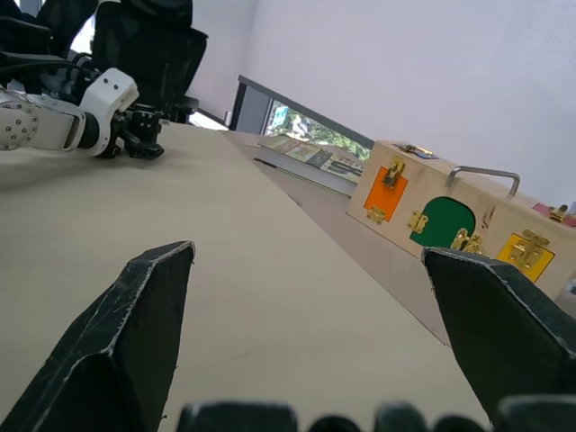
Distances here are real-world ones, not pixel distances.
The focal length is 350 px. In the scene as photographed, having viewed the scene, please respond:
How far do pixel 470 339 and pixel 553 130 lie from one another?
0.898 m

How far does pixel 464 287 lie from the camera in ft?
0.277

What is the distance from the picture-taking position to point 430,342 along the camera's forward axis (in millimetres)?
352

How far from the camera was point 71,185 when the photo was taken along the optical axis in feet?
1.310

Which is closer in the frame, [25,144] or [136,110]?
[25,144]

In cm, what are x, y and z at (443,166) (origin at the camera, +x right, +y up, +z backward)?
(22.5, 7.5, -52.6)

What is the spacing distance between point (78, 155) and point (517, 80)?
0.925 metres

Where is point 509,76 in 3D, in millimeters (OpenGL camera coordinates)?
(520, 339, -840)

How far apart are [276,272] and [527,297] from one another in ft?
1.048

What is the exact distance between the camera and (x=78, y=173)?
43.1cm

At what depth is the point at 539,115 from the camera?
0.793 m

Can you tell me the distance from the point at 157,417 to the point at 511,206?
18.95 inches

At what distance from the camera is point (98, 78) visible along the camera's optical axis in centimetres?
45.1

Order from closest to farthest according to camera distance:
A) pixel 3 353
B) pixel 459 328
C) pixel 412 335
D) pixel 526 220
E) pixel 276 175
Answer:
pixel 459 328, pixel 3 353, pixel 412 335, pixel 526 220, pixel 276 175

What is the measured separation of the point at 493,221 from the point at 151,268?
478 millimetres

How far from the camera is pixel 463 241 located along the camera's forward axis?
47.9 cm

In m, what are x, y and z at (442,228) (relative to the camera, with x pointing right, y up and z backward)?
(0.210, -0.015, -0.495)

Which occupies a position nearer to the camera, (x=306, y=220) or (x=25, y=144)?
(x=25, y=144)

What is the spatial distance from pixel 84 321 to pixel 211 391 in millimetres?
195

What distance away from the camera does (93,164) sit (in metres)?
0.462

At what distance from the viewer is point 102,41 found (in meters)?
1.293

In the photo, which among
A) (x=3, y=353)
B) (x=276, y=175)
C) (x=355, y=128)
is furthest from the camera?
(x=355, y=128)

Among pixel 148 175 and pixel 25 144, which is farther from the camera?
pixel 148 175
